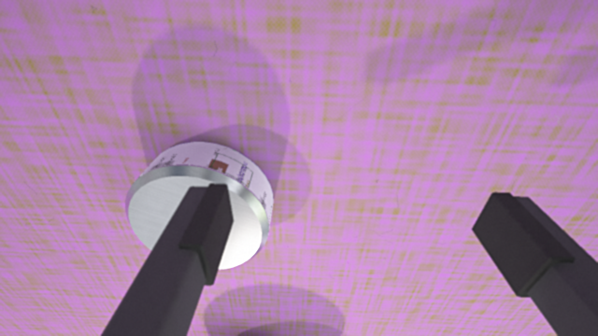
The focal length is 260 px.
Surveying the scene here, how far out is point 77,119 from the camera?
0.16m

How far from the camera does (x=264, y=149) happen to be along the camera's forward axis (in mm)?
165

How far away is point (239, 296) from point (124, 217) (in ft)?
0.42

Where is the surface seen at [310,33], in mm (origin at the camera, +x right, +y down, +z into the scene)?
(6, -66, 129)

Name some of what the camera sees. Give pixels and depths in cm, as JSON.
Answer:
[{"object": "can", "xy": [203, 169], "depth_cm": 13.6}]

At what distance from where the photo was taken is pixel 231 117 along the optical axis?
0.504 ft

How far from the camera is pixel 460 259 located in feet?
0.72

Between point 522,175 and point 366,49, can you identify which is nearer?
point 366,49

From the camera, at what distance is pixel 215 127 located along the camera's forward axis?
0.16 meters

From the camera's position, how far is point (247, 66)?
138 mm

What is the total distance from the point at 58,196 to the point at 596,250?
41.6 cm

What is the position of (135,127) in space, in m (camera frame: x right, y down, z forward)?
(-0.099, -0.025, 0.158)

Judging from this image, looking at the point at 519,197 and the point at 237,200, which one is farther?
the point at 237,200

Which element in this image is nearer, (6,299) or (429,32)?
(429,32)

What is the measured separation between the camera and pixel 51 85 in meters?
0.14

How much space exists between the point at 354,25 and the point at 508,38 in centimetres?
7.6

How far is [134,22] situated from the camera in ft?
0.42

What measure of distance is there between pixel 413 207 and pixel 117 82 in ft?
0.67
